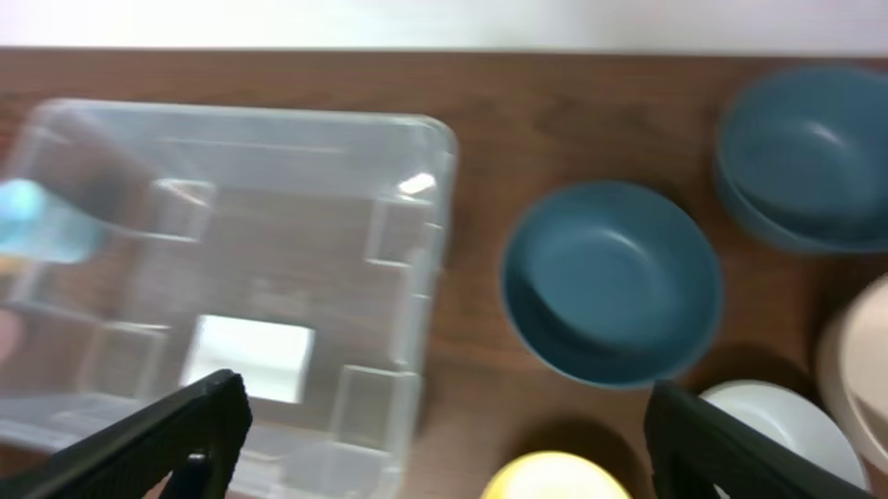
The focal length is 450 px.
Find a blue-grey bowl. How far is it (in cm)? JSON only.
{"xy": [612, 283], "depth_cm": 41.3}
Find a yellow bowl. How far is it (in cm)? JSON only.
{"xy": [547, 476], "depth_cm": 35.7}
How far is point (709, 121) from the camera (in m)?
0.448
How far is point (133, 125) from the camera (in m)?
0.414
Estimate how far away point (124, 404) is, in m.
0.448
